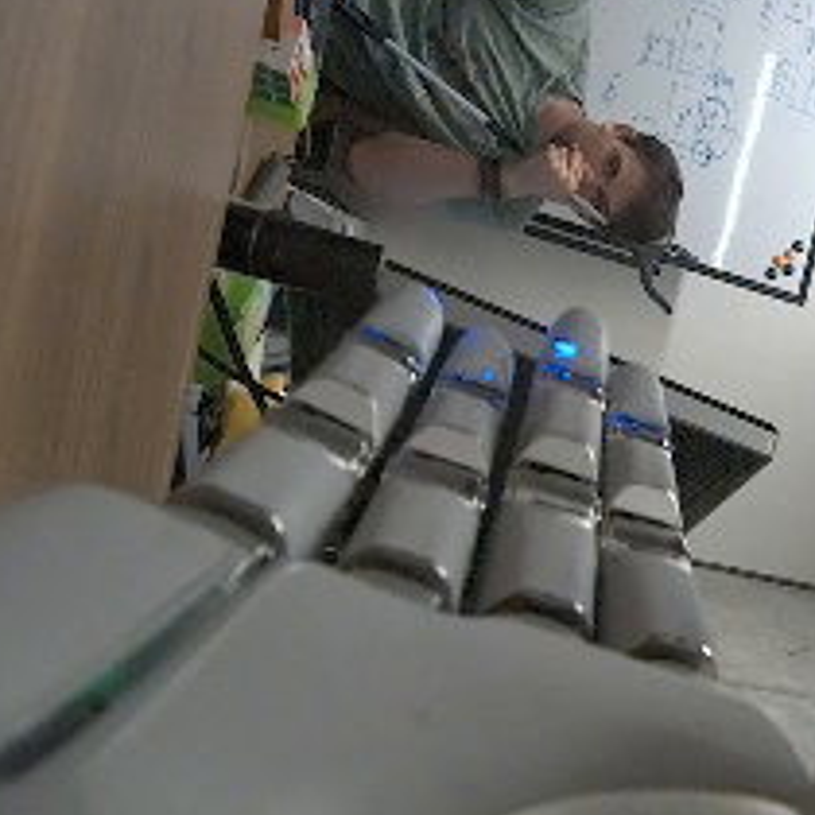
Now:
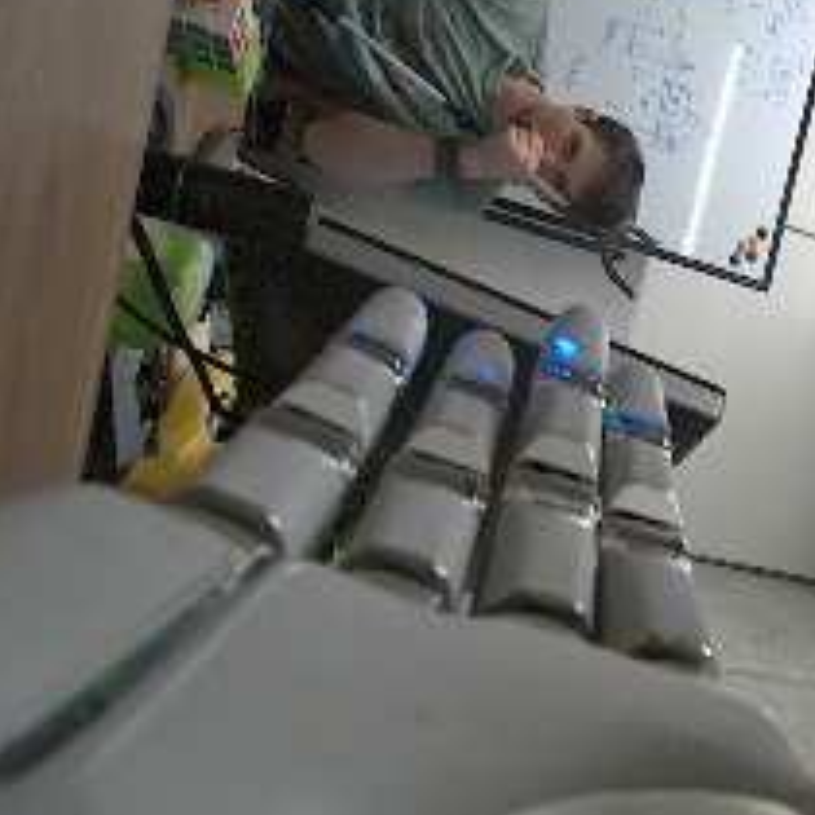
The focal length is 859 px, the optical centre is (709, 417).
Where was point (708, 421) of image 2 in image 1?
[759, 456]
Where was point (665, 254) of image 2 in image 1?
[705, 268]
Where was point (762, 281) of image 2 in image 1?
[798, 295]
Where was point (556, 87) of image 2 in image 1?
[596, 103]
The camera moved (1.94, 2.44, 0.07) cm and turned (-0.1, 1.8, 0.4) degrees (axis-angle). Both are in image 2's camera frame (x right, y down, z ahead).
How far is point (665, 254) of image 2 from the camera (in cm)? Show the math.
Match in image 1: (705, 268)
Lens distortion: small, but non-square pixels can throw off triangulation
Estimated depth ≈ 194.7 cm
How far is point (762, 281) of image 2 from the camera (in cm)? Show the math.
Match in image 1: (798, 295)
Lens distortion: small, but non-square pixels can throw off triangulation
Estimated depth ≈ 202.2 cm
